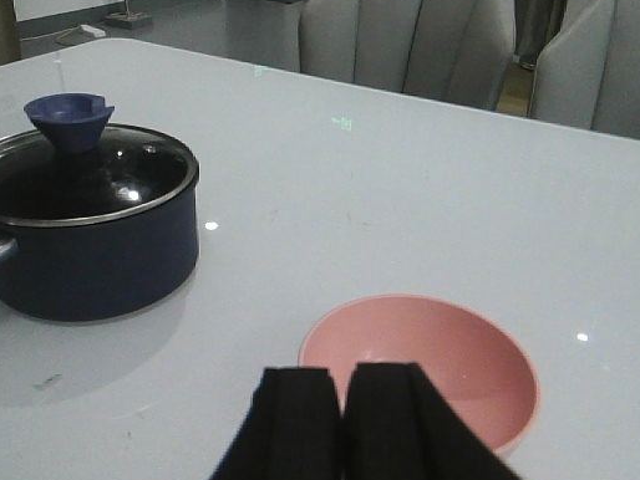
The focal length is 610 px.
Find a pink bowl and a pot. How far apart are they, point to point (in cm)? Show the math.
Pink bowl: at (484, 377), depth ≈ 38.6 cm
Pot: at (84, 235), depth ≈ 40.9 cm
Offset in the image plane ≈ 27.5 cm
Depth offset = 40.9 - 38.6 = 2.3 cm
Straight-line distance = √(offset in the image plane² + depth offset²) = √(27.5² + 2.3²) = 27.6 cm
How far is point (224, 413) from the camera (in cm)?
38.9
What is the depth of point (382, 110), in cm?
88.2
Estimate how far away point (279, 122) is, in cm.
82.1
